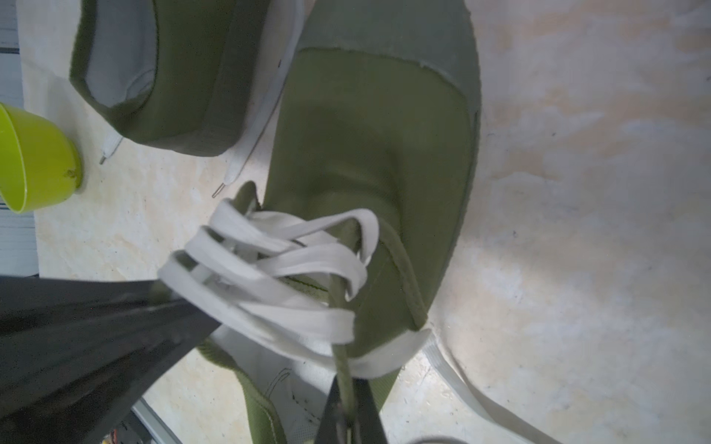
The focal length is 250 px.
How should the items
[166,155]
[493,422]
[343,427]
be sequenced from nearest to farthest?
[343,427]
[493,422]
[166,155]

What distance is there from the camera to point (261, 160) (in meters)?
0.190

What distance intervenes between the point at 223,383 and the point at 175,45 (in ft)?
0.899

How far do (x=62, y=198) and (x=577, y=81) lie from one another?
1.617 ft

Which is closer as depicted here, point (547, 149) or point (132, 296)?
point (132, 296)

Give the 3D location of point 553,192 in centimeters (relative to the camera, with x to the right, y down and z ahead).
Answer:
(9.3, -1.8, 11.5)

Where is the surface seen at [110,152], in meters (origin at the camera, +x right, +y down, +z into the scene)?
(-0.272, -0.084, 0.281)

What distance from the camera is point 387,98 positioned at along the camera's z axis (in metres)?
0.114

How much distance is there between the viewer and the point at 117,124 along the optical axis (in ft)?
0.494

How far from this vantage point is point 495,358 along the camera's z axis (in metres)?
0.137

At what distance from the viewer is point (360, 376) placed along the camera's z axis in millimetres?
82

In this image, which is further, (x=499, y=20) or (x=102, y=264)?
(x=102, y=264)

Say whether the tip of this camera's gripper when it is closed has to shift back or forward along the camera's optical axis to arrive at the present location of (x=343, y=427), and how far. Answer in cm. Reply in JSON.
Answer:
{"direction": "back", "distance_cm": 2.9}

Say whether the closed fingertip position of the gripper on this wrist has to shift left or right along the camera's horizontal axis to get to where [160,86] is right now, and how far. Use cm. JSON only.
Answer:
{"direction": "left", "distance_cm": 10.5}

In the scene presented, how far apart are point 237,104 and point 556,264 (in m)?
0.199

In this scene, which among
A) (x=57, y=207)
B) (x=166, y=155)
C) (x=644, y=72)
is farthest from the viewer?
(x=57, y=207)

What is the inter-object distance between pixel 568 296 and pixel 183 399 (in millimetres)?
394

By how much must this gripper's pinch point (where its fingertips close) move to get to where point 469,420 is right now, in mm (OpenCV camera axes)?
(70, 55, 54)

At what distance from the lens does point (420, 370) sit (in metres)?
0.159

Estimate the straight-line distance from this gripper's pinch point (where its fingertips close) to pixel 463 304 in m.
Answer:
0.078

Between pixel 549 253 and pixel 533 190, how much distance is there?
0.096 ft

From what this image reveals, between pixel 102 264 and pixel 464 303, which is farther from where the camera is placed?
pixel 102 264

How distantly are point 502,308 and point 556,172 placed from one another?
6.7 cm

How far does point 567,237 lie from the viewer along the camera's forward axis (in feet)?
0.380

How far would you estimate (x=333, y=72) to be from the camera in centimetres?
11.7

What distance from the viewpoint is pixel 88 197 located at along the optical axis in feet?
1.067

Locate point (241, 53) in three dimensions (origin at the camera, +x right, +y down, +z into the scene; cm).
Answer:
(-6.4, -9.8, 14.6)
